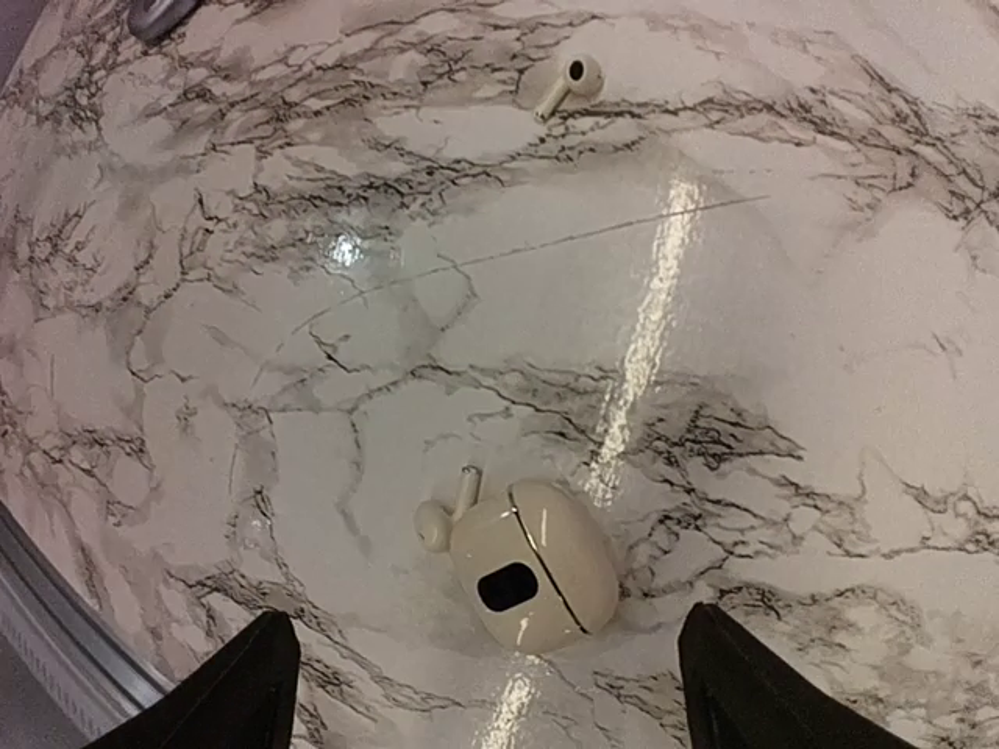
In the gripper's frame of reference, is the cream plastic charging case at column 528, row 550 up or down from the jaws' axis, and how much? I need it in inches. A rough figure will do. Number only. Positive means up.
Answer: -1
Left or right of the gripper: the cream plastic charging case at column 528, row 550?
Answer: right
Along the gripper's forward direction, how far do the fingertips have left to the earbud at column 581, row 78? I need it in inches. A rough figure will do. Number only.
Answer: 5
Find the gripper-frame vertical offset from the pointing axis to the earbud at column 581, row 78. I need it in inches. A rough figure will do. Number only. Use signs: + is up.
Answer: 4
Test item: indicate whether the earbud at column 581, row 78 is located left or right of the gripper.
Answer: right
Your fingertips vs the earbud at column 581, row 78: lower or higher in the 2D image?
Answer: lower
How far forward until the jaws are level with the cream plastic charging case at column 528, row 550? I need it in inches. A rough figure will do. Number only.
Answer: 2
